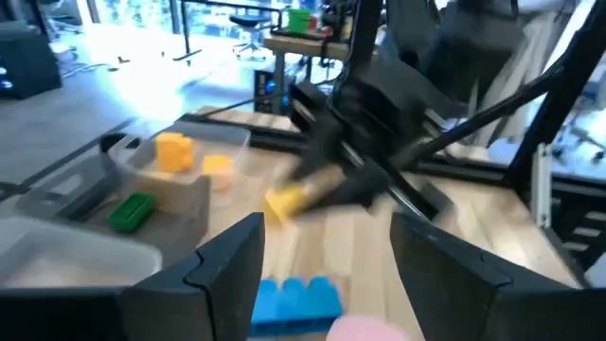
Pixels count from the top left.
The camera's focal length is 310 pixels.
Depth comparison of the spot at pixel x=269, y=170 and the spot at pixel x=179, y=79: the farther is the spot at pixel x=179, y=79.
Between the spot at pixel x=390, y=265 and the spot at pixel x=252, y=303, the one lying at greater depth is the spot at pixel x=390, y=265.
The estimated distance from the spot at pixel x=269, y=170 to the spot at pixel x=506, y=235 is 0.434 m.
In this image, the depth of the spot at pixel x=506, y=235 is roughly 0.508 m.
Taking the spot at pixel x=414, y=52 as the reference, the spot at pixel x=240, y=30 is farther away by 4.030 m.
